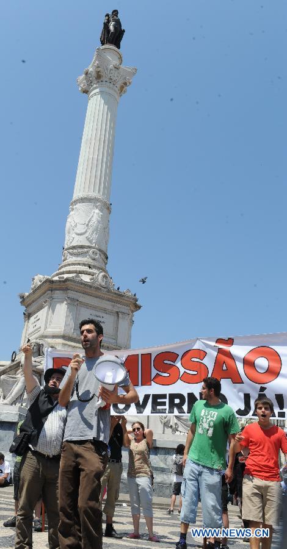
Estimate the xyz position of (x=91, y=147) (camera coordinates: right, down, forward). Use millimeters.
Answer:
(-2819, -6923, 26281)

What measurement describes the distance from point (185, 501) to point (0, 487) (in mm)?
6752

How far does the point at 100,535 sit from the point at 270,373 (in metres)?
4.09

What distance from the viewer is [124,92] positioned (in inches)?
1163

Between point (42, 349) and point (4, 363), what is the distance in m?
4.13

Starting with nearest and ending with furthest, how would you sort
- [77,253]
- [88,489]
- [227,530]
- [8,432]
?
[88,489] → [227,530] → [8,432] → [77,253]

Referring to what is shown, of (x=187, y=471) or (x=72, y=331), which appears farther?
(x=72, y=331)

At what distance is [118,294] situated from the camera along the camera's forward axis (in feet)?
74.5

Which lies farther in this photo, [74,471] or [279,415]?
[279,415]

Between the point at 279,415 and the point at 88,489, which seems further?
the point at 279,415

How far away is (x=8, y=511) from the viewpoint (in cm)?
757

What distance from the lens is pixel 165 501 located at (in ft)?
38.4

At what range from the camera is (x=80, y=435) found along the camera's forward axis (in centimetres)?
392

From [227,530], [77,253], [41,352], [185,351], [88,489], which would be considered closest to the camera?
[88,489]

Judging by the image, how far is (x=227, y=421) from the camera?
17.4ft

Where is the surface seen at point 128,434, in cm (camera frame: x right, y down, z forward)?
(-24, 252, 756)

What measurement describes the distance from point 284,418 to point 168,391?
186 centimetres

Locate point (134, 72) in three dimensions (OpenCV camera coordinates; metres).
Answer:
(-0.53, -12.14, 28.84)

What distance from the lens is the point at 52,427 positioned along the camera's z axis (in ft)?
15.1

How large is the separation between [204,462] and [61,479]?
184cm

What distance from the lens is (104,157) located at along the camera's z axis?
2617cm

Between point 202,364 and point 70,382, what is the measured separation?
390 centimetres

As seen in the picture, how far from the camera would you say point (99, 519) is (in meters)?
3.71
